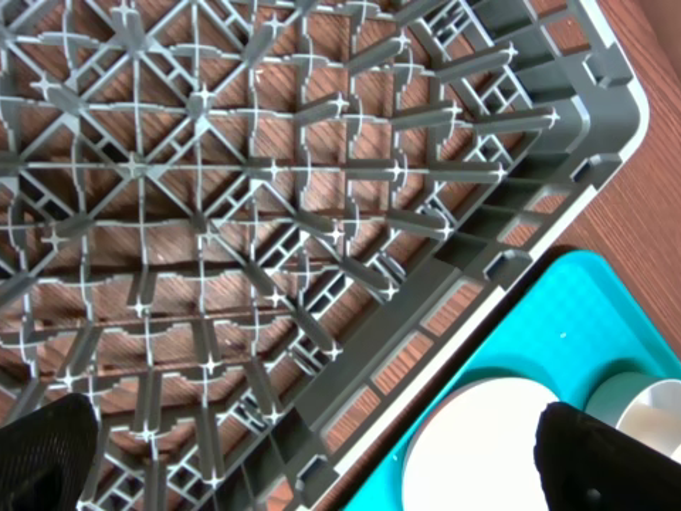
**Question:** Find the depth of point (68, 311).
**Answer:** about 12.2 inches

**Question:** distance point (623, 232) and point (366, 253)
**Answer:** about 11.1 inches

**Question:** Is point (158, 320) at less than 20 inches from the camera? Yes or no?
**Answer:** yes

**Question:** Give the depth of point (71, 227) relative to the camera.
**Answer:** about 10.7 inches

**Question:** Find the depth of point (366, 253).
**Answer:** about 14.8 inches

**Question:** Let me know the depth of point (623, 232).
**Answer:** about 18.7 inches

